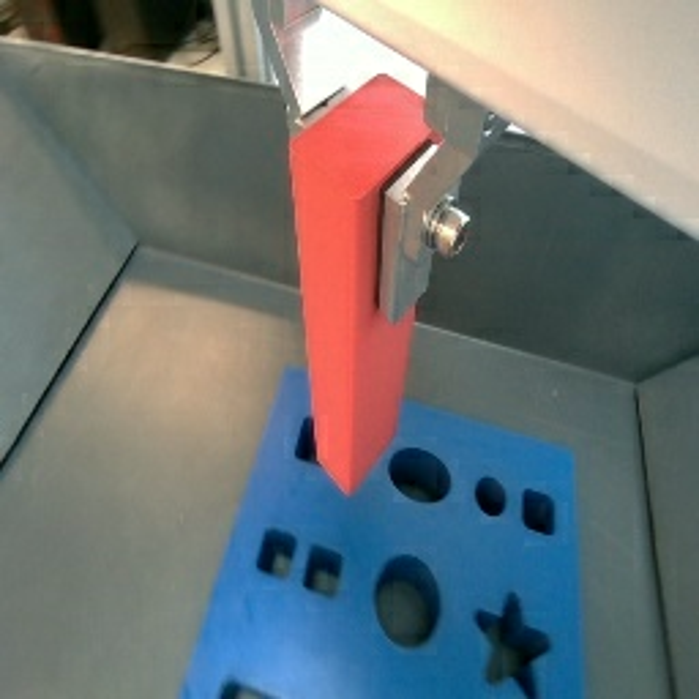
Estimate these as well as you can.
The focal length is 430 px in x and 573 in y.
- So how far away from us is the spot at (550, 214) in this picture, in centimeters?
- 35.4cm
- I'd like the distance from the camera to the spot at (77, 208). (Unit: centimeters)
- 44.7cm
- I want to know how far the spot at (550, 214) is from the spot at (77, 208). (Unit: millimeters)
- 464mm
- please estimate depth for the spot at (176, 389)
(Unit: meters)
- 0.401m
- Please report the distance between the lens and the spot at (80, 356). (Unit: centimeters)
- 41.9cm
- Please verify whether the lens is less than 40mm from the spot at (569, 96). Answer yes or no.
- No
